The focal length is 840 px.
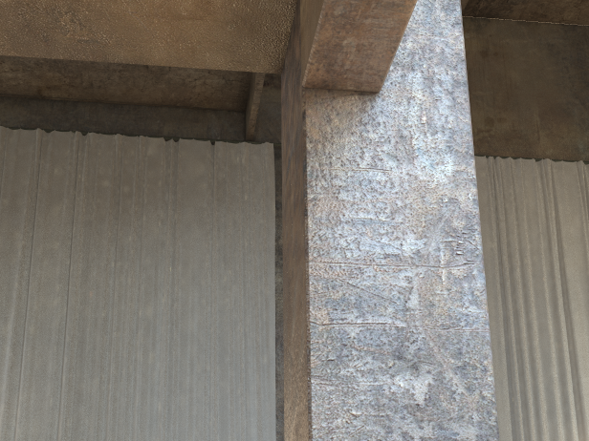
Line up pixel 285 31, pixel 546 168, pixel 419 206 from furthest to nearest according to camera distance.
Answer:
pixel 546 168 > pixel 285 31 > pixel 419 206

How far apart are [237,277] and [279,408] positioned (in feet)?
6.74

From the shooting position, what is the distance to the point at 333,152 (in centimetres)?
360

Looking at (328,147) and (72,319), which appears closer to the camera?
(328,147)

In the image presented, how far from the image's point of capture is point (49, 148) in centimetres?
1308

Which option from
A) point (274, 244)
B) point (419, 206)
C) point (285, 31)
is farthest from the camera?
point (274, 244)

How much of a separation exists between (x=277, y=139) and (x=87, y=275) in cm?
386

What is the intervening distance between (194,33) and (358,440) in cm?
217

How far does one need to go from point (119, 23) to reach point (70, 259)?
8.67 meters

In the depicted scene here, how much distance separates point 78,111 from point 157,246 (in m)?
2.73

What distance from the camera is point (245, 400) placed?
38.3 feet

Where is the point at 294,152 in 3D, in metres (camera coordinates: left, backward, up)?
(0.01, -3.86, 0.29)

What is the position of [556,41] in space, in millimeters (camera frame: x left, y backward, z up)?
(-4507, -15801, 3002)

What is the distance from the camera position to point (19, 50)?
4263 millimetres

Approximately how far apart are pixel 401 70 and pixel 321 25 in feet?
1.90

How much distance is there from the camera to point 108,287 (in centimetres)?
1216

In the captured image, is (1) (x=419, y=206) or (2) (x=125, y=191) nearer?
(1) (x=419, y=206)

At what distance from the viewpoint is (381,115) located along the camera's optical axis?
3.72 metres

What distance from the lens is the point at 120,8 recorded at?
4047 mm

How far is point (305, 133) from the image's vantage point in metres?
3.62

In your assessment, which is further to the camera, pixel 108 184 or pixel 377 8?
pixel 108 184

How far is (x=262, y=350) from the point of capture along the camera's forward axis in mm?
12067

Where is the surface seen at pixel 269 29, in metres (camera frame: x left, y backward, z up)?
(0.13, -4.20, 0.88)
